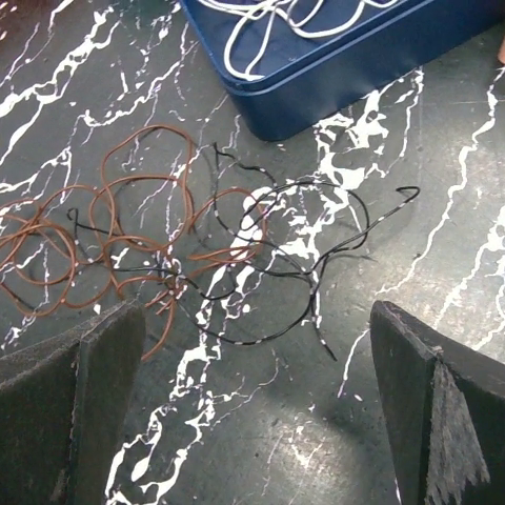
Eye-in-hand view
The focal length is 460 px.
**aligned with the dark navy rectangular plastic tray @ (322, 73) within 0.8 inches? Format: JSON**
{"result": false}

**What is the forward (approach-axis) distance from the jaw tips to the dark navy rectangular plastic tray (inches)? Format: JSON**
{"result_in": 5.8}

